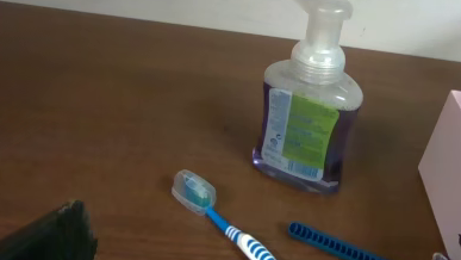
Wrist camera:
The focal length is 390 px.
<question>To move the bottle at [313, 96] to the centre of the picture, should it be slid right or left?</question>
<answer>left</answer>
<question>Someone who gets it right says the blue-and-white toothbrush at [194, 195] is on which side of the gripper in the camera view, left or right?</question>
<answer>left</answer>
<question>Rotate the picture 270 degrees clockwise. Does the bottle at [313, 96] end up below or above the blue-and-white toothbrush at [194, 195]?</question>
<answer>above</answer>
